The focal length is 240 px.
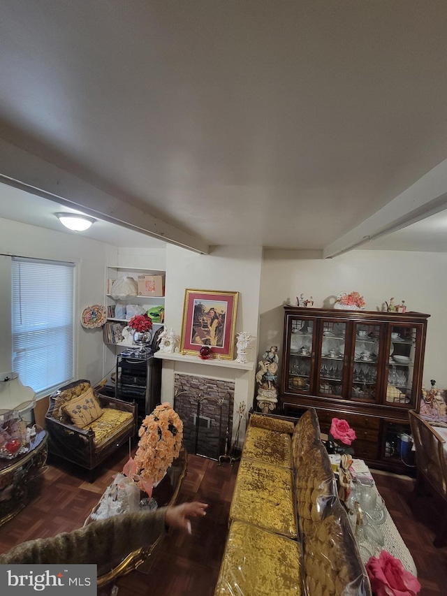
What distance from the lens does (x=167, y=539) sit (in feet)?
5.93

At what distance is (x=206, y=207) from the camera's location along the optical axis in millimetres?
1347

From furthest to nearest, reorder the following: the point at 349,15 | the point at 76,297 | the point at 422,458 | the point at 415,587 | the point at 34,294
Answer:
1. the point at 76,297
2. the point at 34,294
3. the point at 422,458
4. the point at 415,587
5. the point at 349,15

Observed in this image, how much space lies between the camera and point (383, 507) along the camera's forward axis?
178 centimetres

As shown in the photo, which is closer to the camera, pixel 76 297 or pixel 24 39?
pixel 24 39

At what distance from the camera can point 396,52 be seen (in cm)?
41

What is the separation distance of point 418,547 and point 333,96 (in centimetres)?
303

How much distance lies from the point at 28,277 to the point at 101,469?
2165 mm

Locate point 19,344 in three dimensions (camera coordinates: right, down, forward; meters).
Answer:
(-2.16, 0.49, 2.49)

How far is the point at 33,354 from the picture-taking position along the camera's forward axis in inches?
104

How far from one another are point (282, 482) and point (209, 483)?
2.60 ft

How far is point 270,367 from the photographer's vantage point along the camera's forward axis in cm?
286

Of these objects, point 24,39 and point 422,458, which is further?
point 422,458

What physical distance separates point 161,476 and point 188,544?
53 cm

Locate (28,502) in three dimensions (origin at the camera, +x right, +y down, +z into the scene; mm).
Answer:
(-1679, 1760, 2021)

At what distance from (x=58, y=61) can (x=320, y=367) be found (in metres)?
2.97

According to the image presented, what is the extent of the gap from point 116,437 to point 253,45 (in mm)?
3068

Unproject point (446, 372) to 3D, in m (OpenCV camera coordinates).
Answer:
(2.63, 0.87, 2.77)

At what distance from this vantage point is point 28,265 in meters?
2.53

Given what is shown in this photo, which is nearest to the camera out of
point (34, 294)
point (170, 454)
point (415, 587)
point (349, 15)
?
point (349, 15)

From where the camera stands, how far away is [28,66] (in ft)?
1.53

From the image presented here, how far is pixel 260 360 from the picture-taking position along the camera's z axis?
10.4 feet
